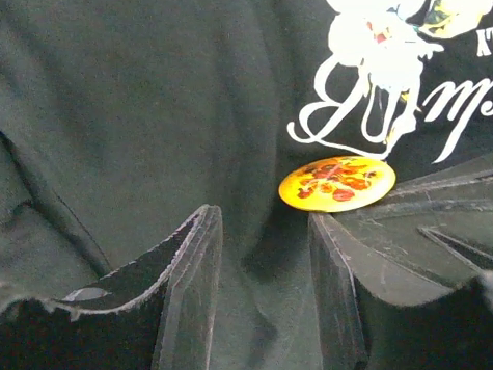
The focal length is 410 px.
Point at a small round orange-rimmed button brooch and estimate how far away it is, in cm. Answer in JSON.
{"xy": [339, 183], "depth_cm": 14.8}
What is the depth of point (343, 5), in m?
0.16
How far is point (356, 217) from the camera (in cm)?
14.3
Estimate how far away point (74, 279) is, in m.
0.15
